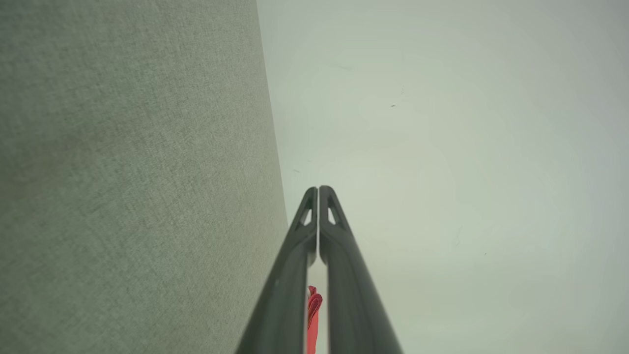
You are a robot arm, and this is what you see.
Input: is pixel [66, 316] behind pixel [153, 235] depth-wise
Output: No
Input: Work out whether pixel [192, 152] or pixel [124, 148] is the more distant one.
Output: Pixel [192, 152]
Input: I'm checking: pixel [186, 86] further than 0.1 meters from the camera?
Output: Yes
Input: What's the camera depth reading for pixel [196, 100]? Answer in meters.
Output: 0.227 meters
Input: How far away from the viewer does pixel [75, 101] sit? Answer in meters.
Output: 0.124 meters
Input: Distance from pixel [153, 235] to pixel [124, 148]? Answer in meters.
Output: 0.067 meters
